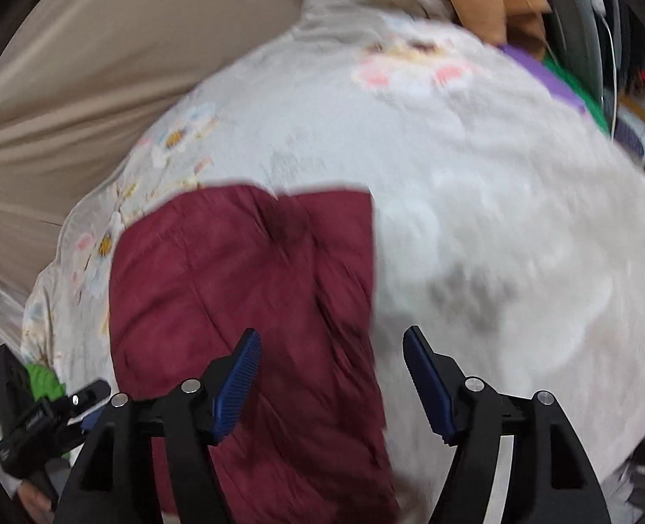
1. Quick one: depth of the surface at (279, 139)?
13.3 inches
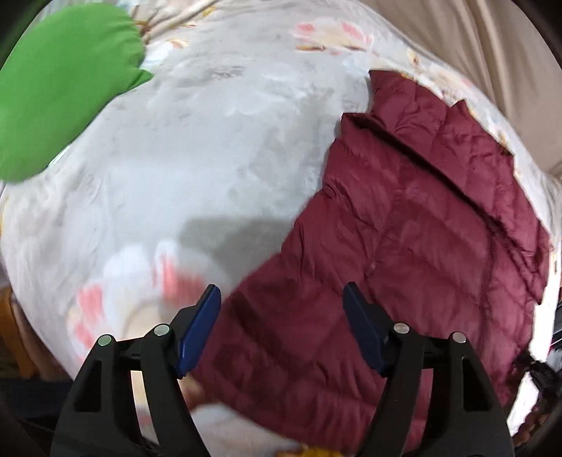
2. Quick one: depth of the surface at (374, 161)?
8.1 inches
